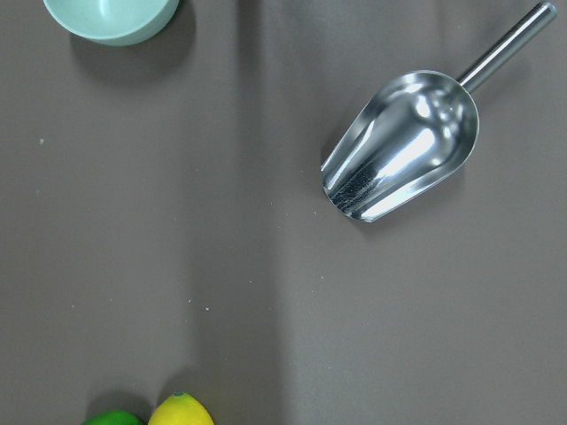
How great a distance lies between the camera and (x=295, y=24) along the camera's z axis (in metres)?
0.409

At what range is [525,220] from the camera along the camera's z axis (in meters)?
0.383

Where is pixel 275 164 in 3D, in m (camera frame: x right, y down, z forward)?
(-0.009, -0.047, 0.407)

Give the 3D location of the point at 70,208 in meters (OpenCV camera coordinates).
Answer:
(-0.222, -0.003, 0.425)

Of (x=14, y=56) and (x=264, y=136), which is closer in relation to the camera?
(x=264, y=136)

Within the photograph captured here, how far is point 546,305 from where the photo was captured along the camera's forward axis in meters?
0.379

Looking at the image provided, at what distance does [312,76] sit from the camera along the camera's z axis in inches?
15.98

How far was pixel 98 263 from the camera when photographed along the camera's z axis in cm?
42.0

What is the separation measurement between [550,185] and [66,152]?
1.571 feet

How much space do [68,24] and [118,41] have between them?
4.7 cm

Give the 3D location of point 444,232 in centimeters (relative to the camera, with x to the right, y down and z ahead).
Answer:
(15.2, 2.0, 39.0)

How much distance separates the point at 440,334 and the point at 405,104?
21.7cm

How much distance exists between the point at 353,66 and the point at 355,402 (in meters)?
0.326

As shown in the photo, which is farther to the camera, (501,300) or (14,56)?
(14,56)

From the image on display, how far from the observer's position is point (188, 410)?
1.212 ft

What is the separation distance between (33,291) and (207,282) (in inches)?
7.32

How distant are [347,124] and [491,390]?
0.285 metres

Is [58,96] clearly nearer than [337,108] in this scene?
No

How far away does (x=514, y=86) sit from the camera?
387 millimetres

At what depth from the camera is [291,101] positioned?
1.335 ft

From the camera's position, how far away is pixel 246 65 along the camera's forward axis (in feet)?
1.352
